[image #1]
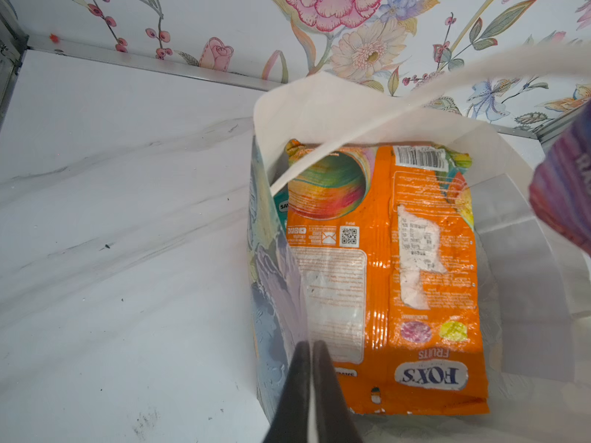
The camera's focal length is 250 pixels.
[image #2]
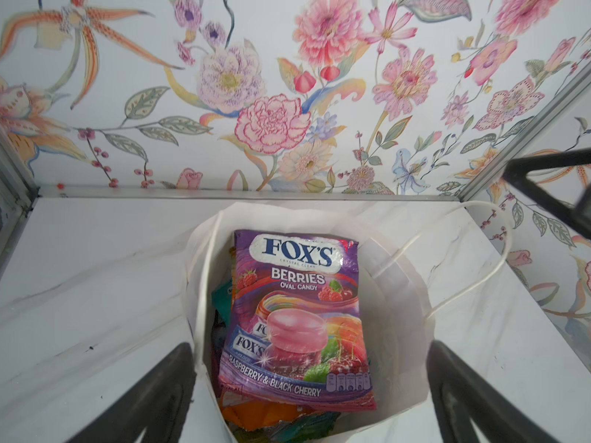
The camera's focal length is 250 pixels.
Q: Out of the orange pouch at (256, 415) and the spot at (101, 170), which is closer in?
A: orange pouch at (256, 415)
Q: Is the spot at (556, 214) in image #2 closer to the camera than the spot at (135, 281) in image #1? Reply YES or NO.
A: YES
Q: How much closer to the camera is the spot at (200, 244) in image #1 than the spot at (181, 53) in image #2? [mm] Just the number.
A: 58
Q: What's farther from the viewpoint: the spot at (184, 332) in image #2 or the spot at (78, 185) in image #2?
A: spot at (78, 185) in image #2
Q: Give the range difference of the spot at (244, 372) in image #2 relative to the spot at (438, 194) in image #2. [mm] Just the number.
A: -684
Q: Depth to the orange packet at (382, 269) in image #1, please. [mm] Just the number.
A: 143
